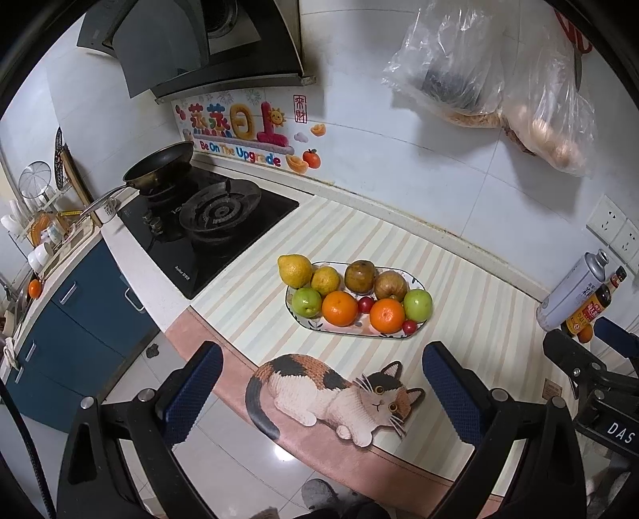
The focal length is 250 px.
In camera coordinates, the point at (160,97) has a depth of 65.1 cm.
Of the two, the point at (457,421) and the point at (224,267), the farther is the point at (224,267).
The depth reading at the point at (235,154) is 81.8 cm.
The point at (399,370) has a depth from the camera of 39.6 cm.
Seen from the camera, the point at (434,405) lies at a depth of 34.9 cm.
